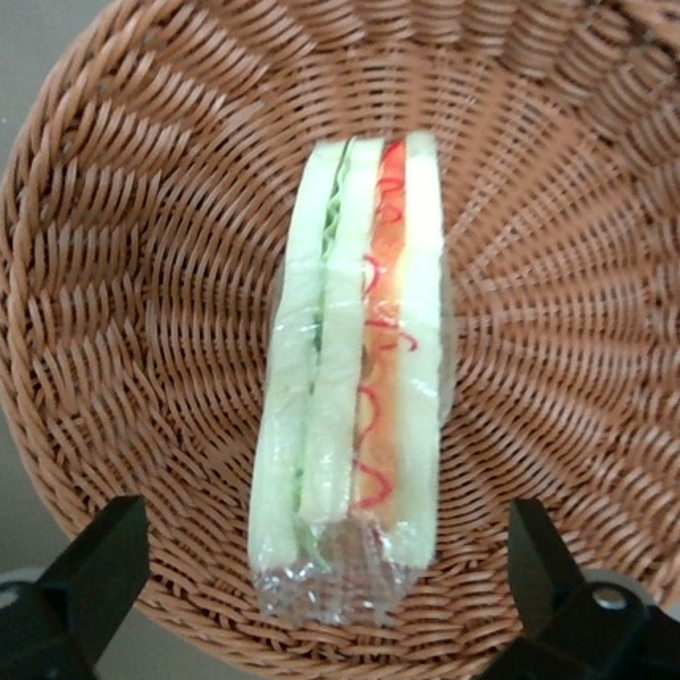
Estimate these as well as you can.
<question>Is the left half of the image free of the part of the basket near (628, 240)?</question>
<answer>yes</answer>
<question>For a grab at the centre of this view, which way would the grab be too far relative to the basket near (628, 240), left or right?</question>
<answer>left</answer>
